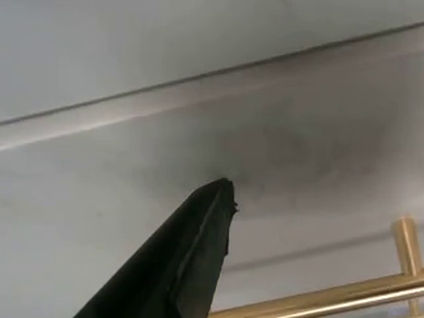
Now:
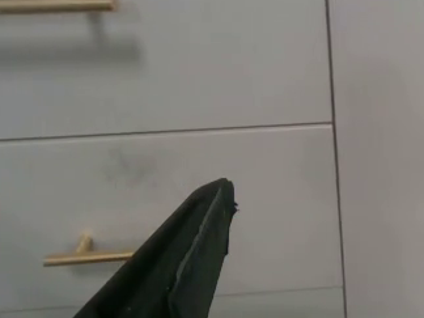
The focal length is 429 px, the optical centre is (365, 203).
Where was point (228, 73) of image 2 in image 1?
out of view
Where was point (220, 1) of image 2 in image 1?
out of view
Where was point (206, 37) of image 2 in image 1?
out of view
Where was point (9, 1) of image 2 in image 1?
out of view
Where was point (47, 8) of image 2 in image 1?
out of view
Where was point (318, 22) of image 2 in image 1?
out of view
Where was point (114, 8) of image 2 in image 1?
out of view
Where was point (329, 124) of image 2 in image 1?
out of view
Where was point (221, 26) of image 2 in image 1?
out of view
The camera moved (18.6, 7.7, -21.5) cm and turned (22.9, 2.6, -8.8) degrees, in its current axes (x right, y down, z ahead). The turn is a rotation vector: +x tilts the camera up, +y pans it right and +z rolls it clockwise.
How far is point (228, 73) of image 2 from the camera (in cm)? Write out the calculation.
In image 1: out of view, so can't triangulate
Depth ≈ 33.4 cm
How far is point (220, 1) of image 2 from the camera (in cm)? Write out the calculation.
In image 1: out of view, so can't triangulate
Depth ≈ 29.6 cm
